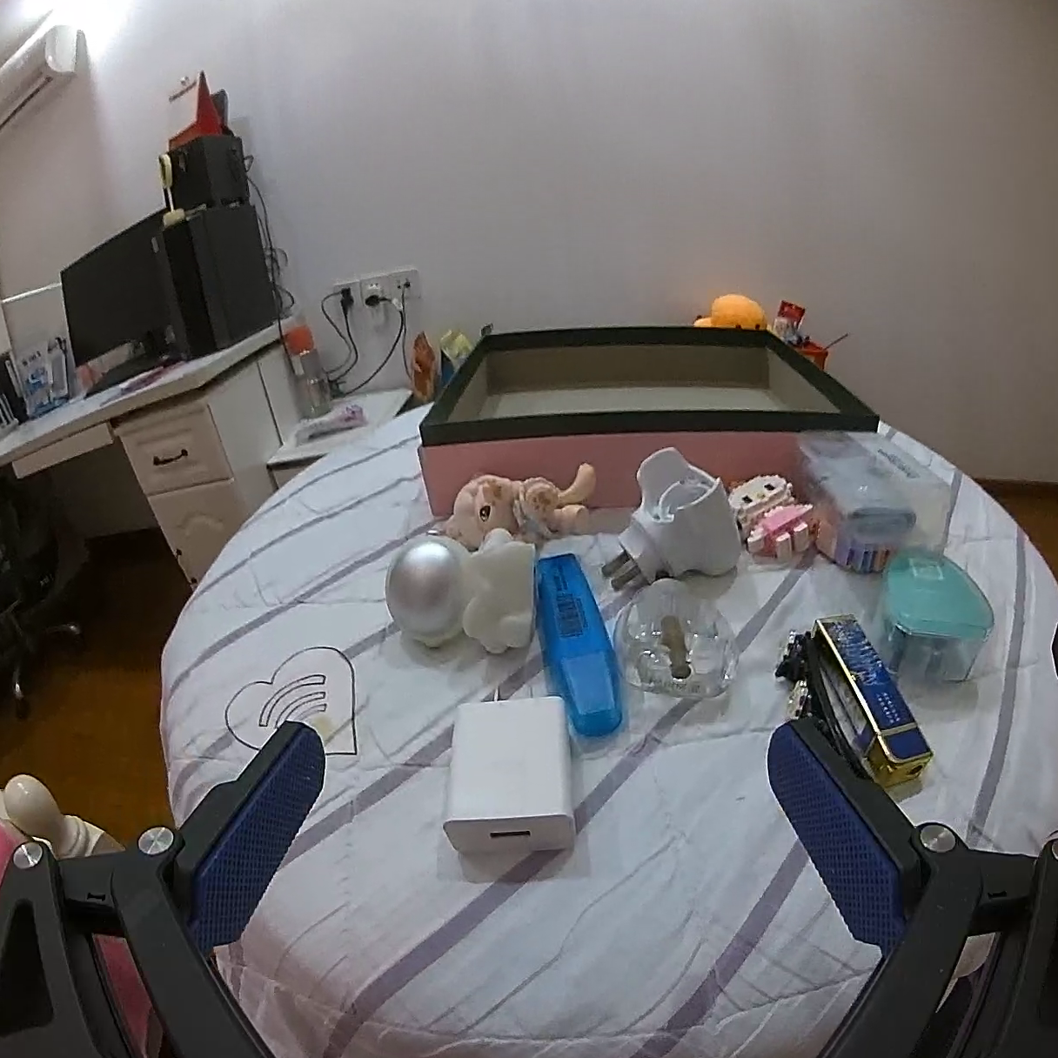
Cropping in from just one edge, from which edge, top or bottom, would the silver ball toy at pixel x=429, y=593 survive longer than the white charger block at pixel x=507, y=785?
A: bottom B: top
A
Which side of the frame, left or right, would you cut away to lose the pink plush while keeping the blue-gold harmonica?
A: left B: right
A
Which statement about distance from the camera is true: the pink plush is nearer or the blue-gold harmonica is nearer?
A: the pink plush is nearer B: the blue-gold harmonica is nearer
B
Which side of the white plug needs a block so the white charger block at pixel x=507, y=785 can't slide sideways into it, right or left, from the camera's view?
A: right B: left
B
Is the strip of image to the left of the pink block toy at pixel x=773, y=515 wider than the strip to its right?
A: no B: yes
B
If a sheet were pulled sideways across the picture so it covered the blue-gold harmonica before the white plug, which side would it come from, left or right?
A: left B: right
B
